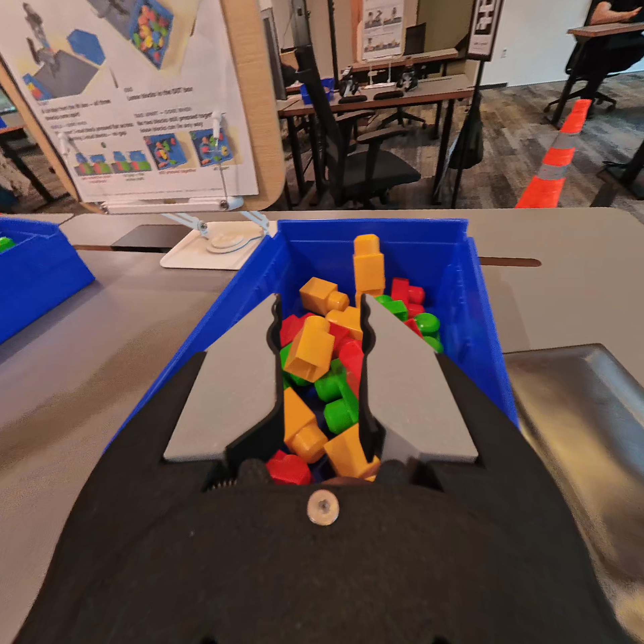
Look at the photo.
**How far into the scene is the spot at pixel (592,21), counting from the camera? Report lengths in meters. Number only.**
2.788

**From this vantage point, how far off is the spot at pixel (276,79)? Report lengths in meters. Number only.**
1.347

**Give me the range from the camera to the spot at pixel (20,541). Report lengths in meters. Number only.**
0.218

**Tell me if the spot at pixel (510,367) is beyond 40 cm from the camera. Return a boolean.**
false

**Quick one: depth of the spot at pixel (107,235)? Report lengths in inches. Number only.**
24.7

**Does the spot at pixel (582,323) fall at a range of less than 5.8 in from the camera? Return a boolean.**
false

